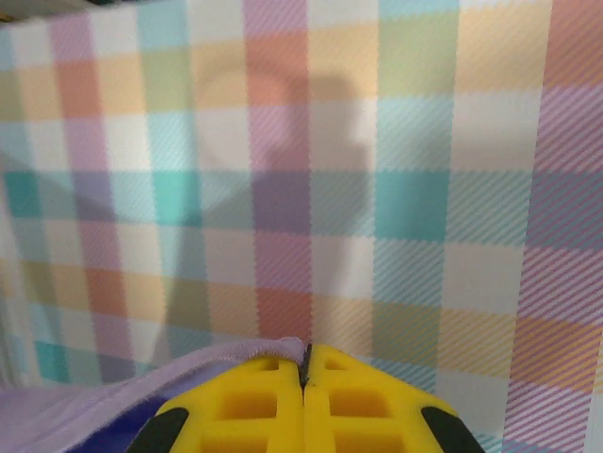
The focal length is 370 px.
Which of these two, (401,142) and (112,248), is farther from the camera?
(112,248)

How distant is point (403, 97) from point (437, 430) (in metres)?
0.438

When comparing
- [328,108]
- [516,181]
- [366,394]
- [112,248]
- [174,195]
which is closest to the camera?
[366,394]

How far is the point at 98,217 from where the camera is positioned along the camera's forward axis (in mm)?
639

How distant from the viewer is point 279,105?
491mm

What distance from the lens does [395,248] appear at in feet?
1.576

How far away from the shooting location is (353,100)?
0.459 meters

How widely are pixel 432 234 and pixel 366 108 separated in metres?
0.177

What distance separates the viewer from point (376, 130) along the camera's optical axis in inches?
18.00

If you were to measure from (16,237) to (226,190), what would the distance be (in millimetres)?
488

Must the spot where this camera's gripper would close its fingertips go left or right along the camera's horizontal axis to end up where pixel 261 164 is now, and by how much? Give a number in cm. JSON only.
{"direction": "left", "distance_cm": 5.1}

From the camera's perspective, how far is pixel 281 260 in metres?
0.539

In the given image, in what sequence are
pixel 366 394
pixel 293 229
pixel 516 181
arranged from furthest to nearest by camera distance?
pixel 293 229
pixel 516 181
pixel 366 394

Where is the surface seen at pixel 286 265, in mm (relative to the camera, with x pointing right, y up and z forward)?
(-15, -55, 538)

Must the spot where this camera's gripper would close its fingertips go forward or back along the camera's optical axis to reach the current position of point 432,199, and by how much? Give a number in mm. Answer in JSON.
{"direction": "forward", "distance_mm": 360}

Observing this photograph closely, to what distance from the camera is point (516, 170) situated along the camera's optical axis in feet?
1.365

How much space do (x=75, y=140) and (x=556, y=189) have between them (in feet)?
2.303

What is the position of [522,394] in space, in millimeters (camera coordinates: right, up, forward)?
(286, -212, 466)

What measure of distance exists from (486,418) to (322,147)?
0.419 m

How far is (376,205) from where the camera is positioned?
477 millimetres

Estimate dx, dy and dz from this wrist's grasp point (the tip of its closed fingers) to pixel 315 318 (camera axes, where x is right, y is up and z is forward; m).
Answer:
(0.025, -0.097, 0.448)

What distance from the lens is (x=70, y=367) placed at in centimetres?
75.1

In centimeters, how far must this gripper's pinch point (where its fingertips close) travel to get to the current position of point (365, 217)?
40.5

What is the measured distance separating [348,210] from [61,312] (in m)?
0.612

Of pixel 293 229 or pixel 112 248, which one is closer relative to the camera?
pixel 293 229

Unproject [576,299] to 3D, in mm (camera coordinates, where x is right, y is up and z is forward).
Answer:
(323, -83, 424)

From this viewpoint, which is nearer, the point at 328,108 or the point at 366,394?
the point at 366,394
